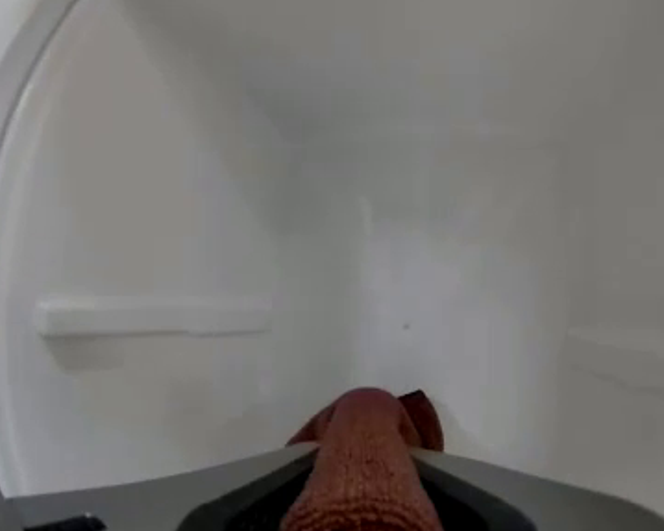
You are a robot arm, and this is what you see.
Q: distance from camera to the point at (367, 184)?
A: 18.3 centimeters
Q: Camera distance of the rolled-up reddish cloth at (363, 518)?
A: 4.5 centimeters
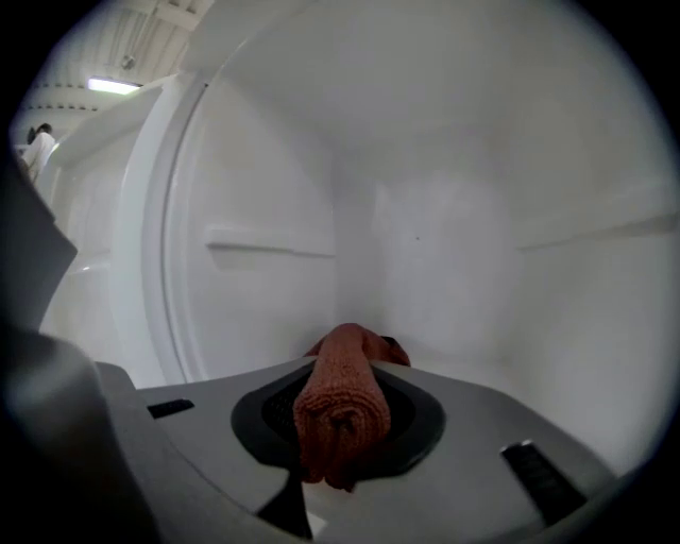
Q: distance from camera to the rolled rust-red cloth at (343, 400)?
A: 5.3 centimeters
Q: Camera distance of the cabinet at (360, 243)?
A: 17.8 centimeters
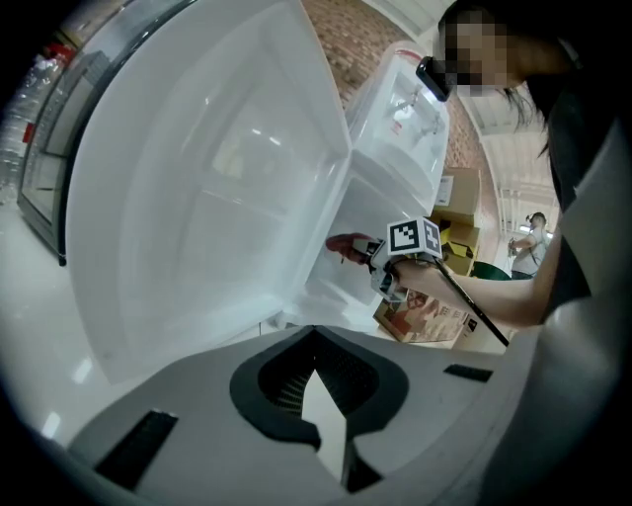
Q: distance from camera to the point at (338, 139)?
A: 19.9 centimeters
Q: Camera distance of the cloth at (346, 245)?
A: 37.1 centimeters
